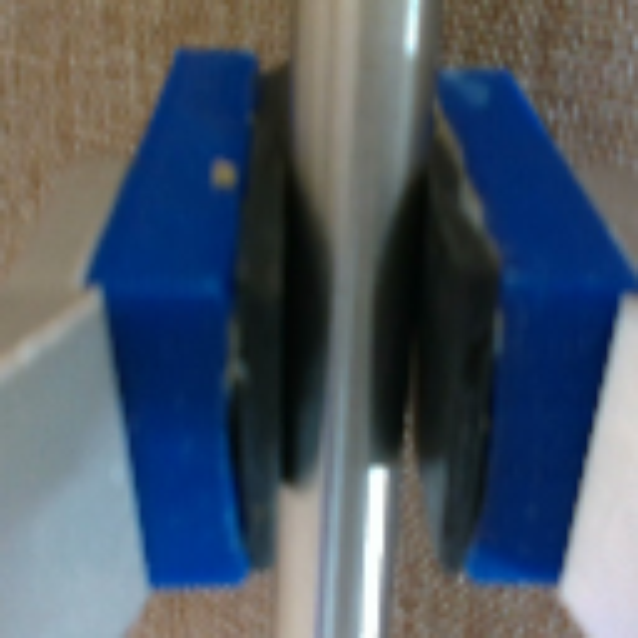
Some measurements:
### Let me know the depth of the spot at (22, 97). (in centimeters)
22.5 centimeters.

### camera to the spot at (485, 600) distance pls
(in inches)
9.5 inches.

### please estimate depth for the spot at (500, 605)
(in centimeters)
24.1 centimeters.

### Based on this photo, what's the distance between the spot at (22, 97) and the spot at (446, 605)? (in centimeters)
21.6 centimeters.

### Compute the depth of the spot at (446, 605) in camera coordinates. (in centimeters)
24.6 centimeters.

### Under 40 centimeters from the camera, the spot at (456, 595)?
Yes.

